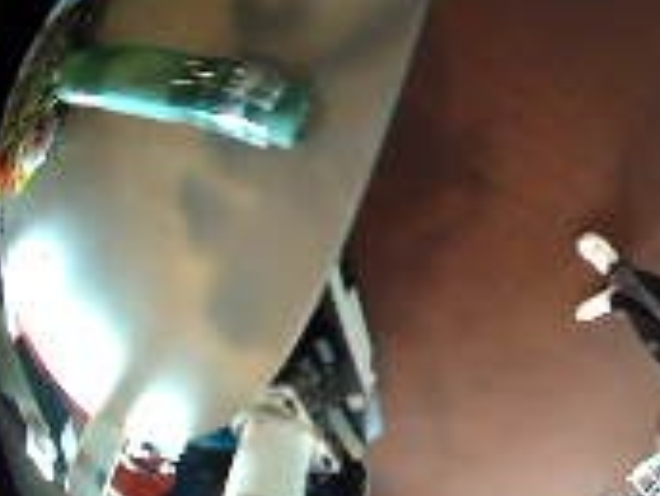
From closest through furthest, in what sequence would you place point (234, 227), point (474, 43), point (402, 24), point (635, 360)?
point (402, 24) < point (234, 227) < point (474, 43) < point (635, 360)

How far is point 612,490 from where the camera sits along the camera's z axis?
138.7cm

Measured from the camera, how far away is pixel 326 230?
0.19m

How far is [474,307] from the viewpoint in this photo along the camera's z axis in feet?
3.23

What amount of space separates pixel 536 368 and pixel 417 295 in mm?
723

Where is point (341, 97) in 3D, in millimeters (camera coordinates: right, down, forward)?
(0, -82, 158)

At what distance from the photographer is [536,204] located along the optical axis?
0.80 m

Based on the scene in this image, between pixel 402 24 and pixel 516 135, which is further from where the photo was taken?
pixel 516 135

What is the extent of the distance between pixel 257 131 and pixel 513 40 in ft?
3.11

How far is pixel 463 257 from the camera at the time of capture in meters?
0.93

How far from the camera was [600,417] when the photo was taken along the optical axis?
3.456 feet

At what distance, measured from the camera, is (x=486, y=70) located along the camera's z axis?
28.43 inches

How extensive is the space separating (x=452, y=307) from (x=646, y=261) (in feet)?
3.10

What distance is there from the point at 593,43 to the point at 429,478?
2405 millimetres

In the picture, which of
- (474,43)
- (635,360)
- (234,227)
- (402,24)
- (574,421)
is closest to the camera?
(402,24)

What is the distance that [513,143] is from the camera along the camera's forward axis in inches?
30.11

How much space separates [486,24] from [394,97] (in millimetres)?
889

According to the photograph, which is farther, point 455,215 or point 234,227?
point 455,215

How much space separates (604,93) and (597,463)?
277.7cm

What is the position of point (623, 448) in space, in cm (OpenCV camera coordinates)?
(218.7, 176.6, 112.8)

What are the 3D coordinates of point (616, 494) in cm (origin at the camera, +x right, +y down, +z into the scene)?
(289.5, 309.5, 142.3)

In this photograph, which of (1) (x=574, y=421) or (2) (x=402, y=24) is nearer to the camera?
(2) (x=402, y=24)

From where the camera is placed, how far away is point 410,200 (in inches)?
35.96
